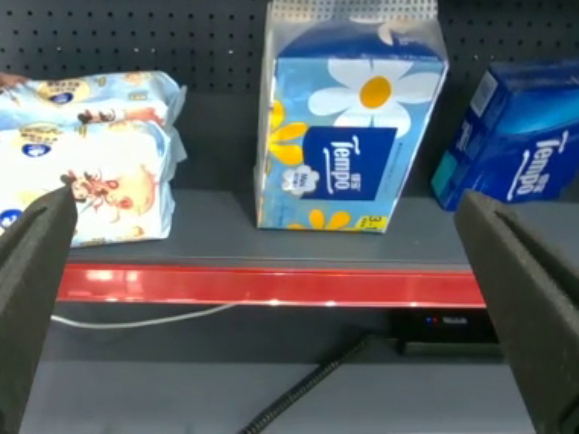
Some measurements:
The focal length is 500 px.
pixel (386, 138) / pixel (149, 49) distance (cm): 34.9
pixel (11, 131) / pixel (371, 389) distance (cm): 67.7
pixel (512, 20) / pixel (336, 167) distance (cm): 35.3
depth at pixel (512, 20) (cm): 65.1
